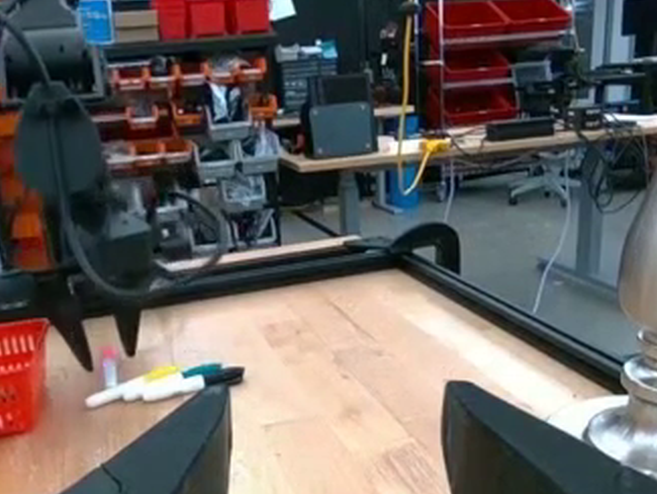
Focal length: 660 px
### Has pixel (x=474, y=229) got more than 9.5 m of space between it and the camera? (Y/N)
N

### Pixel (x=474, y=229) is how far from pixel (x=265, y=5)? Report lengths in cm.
233.6 cm

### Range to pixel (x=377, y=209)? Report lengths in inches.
171.6 in

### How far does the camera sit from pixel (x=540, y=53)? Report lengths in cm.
481.8 cm

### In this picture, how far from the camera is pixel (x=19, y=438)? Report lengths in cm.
45.0 cm

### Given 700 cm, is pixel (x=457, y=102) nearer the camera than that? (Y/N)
Y

